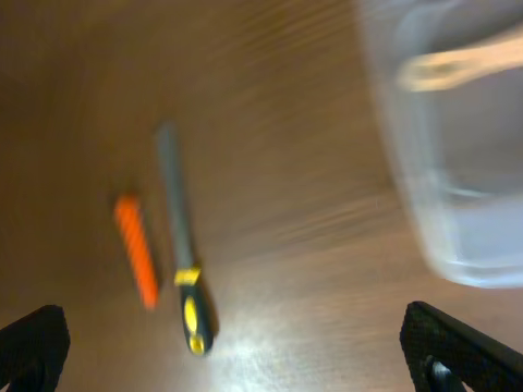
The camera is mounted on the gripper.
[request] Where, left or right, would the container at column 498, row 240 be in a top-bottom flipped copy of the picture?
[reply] right
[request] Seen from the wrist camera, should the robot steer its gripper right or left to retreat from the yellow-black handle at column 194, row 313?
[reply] right
